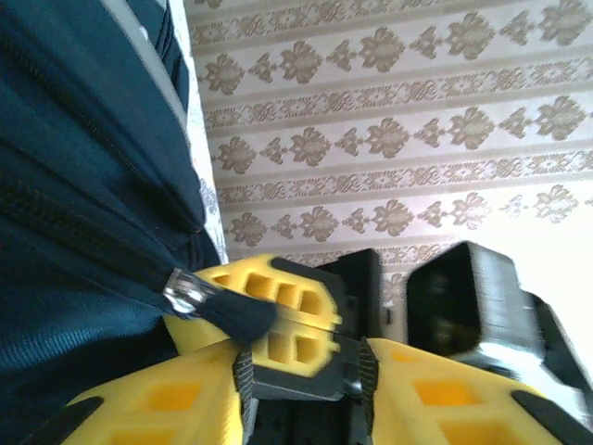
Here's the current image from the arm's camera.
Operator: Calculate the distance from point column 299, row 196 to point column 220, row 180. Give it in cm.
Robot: They're about 15.2 cm apart.
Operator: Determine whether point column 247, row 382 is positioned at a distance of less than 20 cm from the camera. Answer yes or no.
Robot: Yes.
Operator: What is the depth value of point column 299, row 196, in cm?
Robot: 66.4 cm, roughly.
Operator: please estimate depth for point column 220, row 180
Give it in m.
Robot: I'd estimate 0.678 m.
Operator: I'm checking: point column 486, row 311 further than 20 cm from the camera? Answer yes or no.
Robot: No.
